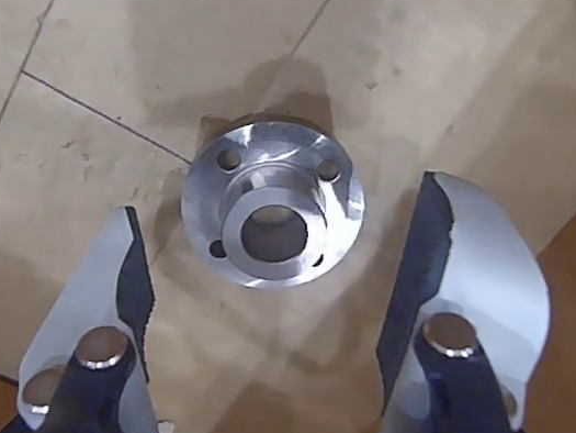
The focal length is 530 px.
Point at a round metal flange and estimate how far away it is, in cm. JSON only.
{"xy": [257, 148], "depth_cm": 14.9}
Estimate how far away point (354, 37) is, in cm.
14.6
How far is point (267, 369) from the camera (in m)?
0.196
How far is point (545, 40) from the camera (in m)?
0.149
